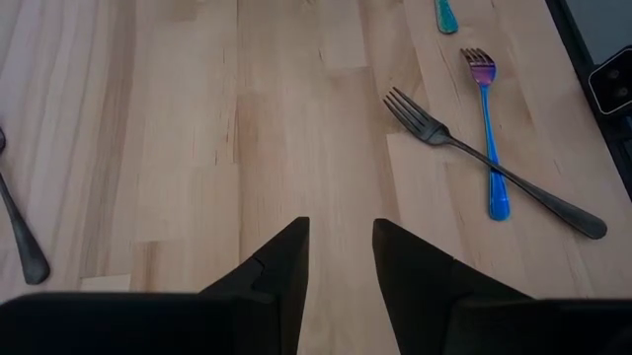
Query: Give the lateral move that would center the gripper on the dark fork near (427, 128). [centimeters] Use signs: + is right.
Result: 8.8
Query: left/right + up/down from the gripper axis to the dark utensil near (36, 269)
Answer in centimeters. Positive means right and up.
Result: (-25.2, -10.9)
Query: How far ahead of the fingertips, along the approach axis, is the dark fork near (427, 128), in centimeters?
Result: 19.4
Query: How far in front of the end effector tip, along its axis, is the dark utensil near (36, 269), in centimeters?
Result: 13.1
